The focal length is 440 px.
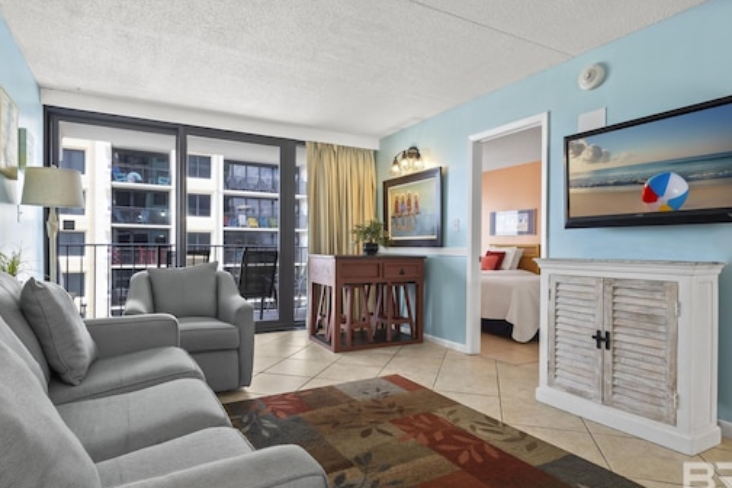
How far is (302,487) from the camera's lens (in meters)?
0.78

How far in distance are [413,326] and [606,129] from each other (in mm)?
2569

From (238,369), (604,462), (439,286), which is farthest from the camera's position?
(439,286)

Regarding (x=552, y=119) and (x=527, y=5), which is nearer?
(x=527, y=5)

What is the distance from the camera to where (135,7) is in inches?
98.7

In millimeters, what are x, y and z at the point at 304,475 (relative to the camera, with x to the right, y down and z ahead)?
(-111, 416, 792)

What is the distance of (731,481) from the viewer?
188 cm

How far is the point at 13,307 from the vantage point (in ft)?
5.73

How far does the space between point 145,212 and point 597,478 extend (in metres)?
6.77

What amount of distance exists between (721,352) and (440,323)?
7.80 ft

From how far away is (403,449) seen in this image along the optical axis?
212cm

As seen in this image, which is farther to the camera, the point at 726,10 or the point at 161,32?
the point at 161,32

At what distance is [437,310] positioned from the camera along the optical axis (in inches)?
176

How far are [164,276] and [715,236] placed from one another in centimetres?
355

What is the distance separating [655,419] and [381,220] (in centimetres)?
358

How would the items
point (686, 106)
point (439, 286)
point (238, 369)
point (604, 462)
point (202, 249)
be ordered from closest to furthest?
point (604, 462), point (686, 106), point (238, 369), point (439, 286), point (202, 249)

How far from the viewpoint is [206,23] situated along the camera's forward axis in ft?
8.81

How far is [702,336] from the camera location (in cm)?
217

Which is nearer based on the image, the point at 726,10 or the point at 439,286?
the point at 726,10

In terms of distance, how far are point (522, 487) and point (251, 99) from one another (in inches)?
144

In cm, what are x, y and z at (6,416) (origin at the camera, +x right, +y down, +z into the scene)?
(-62, 30, 75)

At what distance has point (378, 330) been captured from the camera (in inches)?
197

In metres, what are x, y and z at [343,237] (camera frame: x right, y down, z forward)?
(-0.27, -0.08, 5.28)
